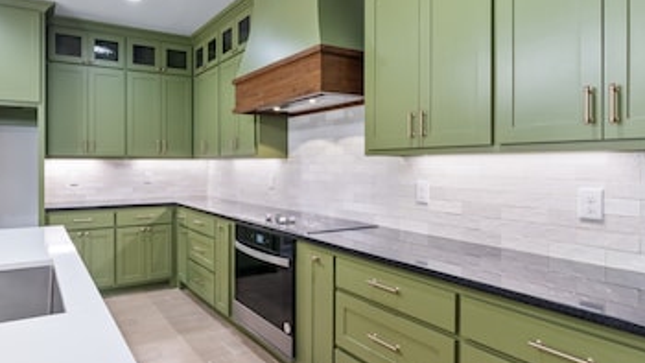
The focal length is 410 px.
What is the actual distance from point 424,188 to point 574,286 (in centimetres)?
100

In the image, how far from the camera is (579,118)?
1.57 meters

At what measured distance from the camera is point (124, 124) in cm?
397

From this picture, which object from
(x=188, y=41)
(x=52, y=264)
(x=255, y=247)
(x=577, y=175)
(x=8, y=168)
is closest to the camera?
(x=52, y=264)

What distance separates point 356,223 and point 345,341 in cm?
83

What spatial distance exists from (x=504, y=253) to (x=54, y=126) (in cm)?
380

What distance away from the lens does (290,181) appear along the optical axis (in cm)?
348

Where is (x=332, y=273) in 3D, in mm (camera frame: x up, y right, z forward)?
(-459, 24, 2158)

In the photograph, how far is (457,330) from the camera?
5.31ft

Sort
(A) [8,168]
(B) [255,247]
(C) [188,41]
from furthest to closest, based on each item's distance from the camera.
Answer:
(C) [188,41]
(A) [8,168]
(B) [255,247]

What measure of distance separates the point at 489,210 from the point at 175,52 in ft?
11.7

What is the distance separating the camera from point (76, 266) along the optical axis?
4.52ft

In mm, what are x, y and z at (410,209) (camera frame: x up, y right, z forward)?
(-150, 469, 2530)

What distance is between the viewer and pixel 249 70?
9.33ft

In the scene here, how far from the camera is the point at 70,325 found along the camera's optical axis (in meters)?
0.90

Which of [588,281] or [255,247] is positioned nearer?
[588,281]

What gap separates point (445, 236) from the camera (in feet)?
7.72

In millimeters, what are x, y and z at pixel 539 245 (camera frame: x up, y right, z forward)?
(-269, 898, 1999)

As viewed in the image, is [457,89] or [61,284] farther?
[457,89]

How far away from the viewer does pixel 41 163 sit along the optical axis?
10.9 feet

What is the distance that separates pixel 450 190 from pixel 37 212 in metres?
3.70

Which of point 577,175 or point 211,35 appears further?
point 211,35

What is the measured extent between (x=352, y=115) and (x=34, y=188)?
10.9 ft
